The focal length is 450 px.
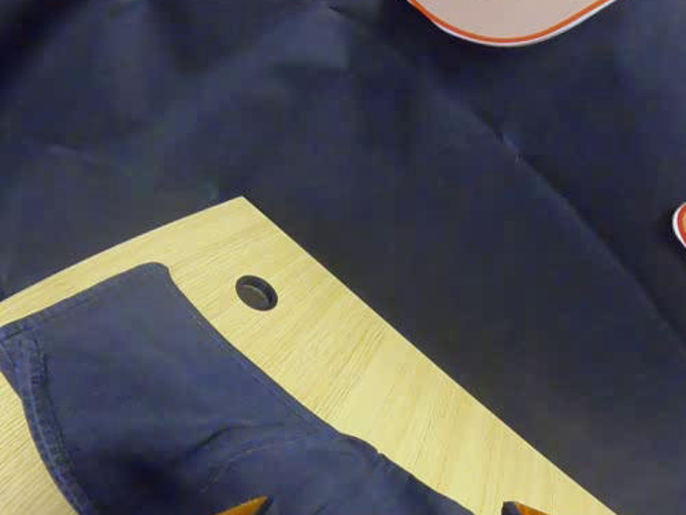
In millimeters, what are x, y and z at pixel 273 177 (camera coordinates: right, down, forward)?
(-111, -146, 680)

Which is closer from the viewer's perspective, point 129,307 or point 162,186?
point 129,307

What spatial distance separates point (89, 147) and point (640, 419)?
1.014 m

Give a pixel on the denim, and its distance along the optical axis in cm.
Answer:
(203, 443), 34.7 cm

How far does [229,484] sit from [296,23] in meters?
0.638

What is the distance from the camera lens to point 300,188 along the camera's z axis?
0.666m

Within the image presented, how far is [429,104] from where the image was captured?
501mm

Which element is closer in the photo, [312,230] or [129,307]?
[129,307]

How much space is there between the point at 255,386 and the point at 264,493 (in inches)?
5.32

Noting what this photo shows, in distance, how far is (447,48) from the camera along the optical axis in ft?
1.503

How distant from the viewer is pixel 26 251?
656 mm

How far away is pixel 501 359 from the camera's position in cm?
59.6

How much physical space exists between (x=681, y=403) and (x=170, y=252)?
73.4cm

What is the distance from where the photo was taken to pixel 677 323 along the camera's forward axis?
420 millimetres

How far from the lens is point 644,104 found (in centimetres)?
35.4

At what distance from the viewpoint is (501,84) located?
43.9 cm

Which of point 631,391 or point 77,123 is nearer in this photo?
point 631,391

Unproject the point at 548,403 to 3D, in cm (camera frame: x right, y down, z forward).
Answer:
(31.3, 24.6, 57.9)
